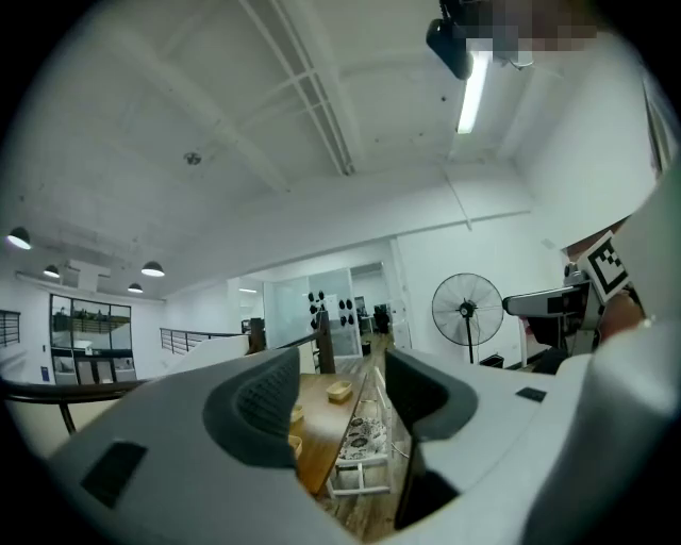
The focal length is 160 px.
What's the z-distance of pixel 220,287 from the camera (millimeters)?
3420 millimeters.
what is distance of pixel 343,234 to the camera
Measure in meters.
2.408 meters.
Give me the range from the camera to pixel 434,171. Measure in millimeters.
2183 millimeters.
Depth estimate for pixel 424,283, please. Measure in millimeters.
2006 millimeters.
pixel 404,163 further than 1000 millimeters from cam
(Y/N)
Y.
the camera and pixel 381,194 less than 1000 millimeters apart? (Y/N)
N.
